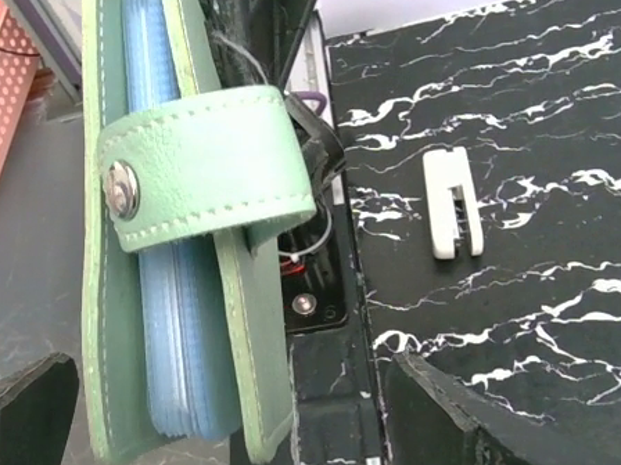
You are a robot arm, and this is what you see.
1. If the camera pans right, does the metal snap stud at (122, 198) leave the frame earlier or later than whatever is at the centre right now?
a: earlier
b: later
a
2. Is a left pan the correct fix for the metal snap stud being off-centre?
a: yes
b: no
a
